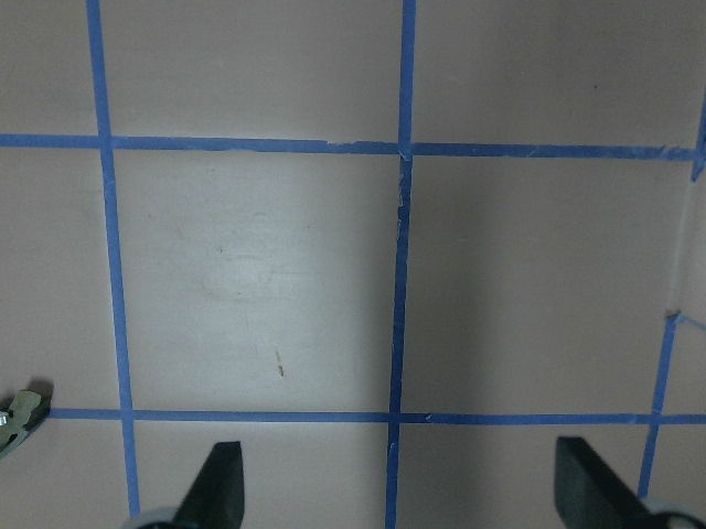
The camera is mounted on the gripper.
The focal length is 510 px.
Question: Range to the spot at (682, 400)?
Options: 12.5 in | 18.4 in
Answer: 18.4 in

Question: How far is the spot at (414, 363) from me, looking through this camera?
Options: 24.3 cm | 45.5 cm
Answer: 45.5 cm

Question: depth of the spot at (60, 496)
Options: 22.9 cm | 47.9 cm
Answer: 47.9 cm

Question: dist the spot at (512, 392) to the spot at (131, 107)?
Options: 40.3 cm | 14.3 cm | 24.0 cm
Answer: 40.3 cm

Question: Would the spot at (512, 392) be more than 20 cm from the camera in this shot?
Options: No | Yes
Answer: Yes

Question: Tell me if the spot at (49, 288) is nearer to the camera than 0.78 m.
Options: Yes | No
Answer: Yes

